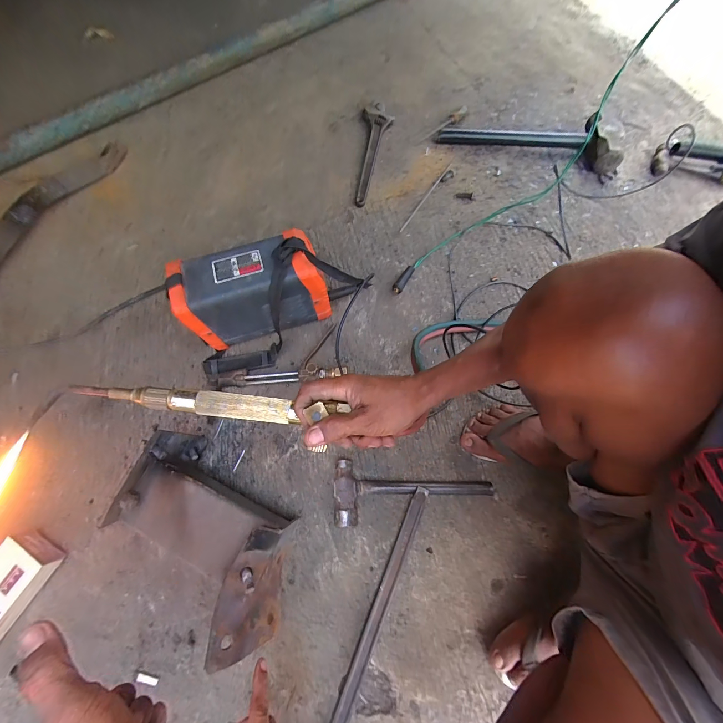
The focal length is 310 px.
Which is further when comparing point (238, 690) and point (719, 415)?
point (238, 690)

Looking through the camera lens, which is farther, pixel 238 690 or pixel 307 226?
pixel 307 226

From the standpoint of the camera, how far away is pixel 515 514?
52.7 centimetres

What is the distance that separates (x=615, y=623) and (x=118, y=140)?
4.325 ft

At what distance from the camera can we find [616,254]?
199 mm

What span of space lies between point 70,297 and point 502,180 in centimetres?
106.8

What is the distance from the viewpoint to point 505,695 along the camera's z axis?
454 millimetres

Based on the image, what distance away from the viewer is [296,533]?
1.714 ft

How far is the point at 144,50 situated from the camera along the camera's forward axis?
1033 mm

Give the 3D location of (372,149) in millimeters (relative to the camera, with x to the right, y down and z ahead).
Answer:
(29, -565, 823)

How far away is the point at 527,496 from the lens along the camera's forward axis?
1.767 ft

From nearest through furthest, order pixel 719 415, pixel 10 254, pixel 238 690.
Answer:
pixel 719 415 < pixel 238 690 < pixel 10 254

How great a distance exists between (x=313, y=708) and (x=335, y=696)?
34 mm

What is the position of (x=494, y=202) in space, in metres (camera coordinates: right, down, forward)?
(0.337, -0.405, 0.783)

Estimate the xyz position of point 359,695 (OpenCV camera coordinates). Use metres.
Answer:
(-0.004, 0.500, 0.461)

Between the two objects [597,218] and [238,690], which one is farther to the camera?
[597,218]

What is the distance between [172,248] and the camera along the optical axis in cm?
72.0

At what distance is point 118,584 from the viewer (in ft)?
1.63

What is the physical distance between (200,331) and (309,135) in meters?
0.68

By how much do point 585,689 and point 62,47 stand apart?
194.5 cm

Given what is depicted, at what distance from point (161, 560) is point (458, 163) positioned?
3.575 feet

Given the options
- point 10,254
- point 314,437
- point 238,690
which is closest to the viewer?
point 314,437

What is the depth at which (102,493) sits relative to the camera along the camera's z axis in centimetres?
54.4
